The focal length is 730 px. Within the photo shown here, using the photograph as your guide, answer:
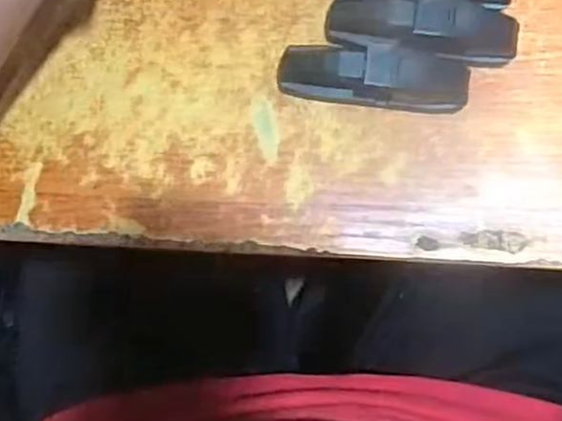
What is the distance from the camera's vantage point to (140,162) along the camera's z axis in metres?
0.301

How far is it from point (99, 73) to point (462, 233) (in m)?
0.166

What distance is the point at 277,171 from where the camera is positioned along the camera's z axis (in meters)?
0.299

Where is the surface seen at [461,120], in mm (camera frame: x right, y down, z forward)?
(74, -37, 296)

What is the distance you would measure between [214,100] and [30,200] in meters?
0.088

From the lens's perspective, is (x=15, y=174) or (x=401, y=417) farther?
(x=401, y=417)

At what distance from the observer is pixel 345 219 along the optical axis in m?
0.296

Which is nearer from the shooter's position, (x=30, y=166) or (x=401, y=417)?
(x=30, y=166)

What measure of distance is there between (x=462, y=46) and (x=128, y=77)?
13.8cm

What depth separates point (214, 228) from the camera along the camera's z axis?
0.982 ft

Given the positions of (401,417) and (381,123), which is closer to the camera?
(381,123)

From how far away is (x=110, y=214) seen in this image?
0.299 meters

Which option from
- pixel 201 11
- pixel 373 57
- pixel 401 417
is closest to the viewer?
pixel 373 57

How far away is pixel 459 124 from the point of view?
0.970 ft

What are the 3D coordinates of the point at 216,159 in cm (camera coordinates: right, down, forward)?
(-2.7, -2.1, 30.1)

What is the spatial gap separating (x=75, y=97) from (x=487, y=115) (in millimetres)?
172

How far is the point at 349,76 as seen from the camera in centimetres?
28.3

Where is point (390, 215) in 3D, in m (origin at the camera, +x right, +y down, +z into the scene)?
(0.044, 0.002, 0.295)

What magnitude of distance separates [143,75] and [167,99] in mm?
15

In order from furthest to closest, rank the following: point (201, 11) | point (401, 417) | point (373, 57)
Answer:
point (401, 417)
point (201, 11)
point (373, 57)

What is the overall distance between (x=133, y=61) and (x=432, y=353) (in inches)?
11.75

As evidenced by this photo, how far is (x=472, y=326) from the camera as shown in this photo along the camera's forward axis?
0.478 meters

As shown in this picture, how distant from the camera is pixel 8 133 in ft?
1.010
